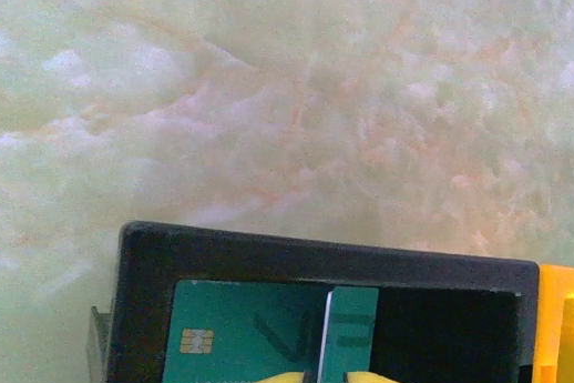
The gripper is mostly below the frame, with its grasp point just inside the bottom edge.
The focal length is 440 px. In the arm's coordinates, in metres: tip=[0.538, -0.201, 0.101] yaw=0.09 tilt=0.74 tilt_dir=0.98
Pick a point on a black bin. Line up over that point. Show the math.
Black bin: pixel (299, 247)
Spot straight below the gripper: (232, 319)
Gap right in the picture ≈ -0.007 m, after correcting for the viewing angle (in raw pixels, the point is right of the landing spot)
Gap up in the picture ≈ 0.026 m
Picture right, in the arm's axes = (cos(yaw), sin(yaw)) = (cos(0.09), sin(0.09)) = (0.996, 0.090)
Picture up, in the arm's axes = (-sin(yaw), cos(yaw)) = (-0.090, 0.996)
Move = gap right * picture right + gap up * picture up = -0.007 * (0.996, 0.090) + 0.026 * (-0.090, 0.996) = (-0.009, 0.025) m
Target = tip + move = (0.538, -0.201) + (-0.009, 0.025) = (0.529, -0.176) m
Distance to move = sqrt((-0.009)^2 + 0.025^2) = 0.027 m
Lined up before the move (within 0.02 m)? 0.027 >= 0.02, so no
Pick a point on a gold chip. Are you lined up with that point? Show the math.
Gold chip: pixel (194, 341)
Spot straight below the gripper: (232, 319)
Gap right in the picture ≈ -0.014 m
Gap up in the picture ≈ -0.007 m
Picture right, in the arm's axes = (cos(yaw), sin(yaw)) = (cos(0.09), sin(0.09)) = (0.996, 0.090)
Picture up, in the arm's axes = (-sin(yaw), cos(yaw)) = (-0.090, 0.996)
Move = gap right * picture right + gap up * picture up = -0.014 * (0.996, 0.090) + (-0.007) * (-0.090, 0.996) = (-0.013, -0.008) m
Target = tip + move = (0.538, -0.201) + (-0.013, -0.008) = (0.525, -0.209) m
Distance to move = sqrt((-0.013)^2 + (-0.008)^2) = 0.015 m
Lined up (within 0.02 m)? 0.015 < 0.02, so yes
